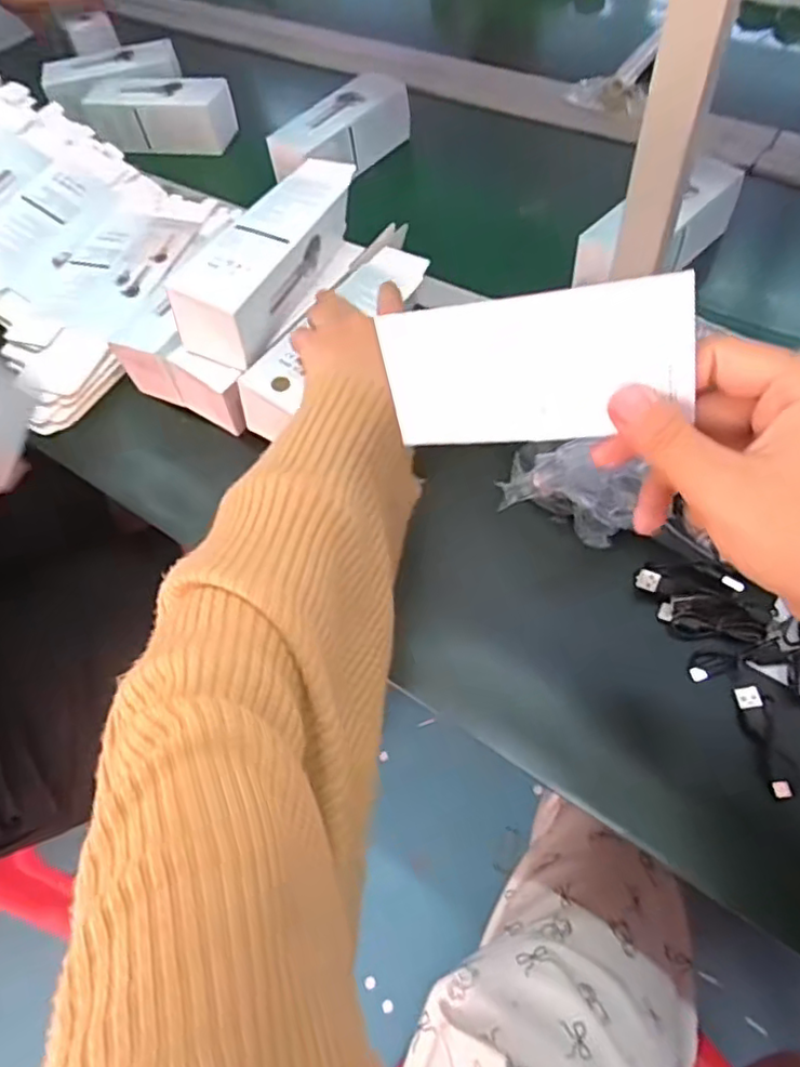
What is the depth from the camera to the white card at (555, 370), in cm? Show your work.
Edges: (389, 389), (696, 345)
Real size parallel to the image plane ~ 12.2 cm
Apparent size = sqrt((696 - 389)**2 + (389 - 345)**2) = 310 px
Focal length ~ 670 px
Distance from the camera = focal length * real size / apparent size = 670 * 12.2 / 310 = 26.4 cm
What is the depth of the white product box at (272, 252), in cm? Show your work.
Edges: (354, 169), (182, 343)
Real size parallel to the image plane ~ 19.3 cm
Apparent size = sqrt((354 - 182)**2 + (343 - 169)**2) = 245 px
Distance from the camera = focal length * real size / apparent size = 670 * 19.3 / 245 = 52.8 cm
